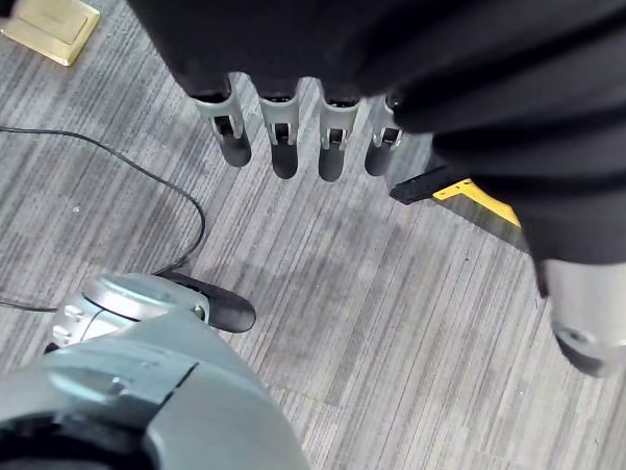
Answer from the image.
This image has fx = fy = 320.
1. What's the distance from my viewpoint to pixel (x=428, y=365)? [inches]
27.7 inches
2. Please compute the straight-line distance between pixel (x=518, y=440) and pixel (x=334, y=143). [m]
0.940 metres
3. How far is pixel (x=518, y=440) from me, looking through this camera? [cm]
76.6 centimetres
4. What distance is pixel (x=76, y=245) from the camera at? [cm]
53.5 centimetres
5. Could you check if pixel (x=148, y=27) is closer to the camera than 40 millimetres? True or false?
False
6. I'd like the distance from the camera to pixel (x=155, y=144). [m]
0.584 metres
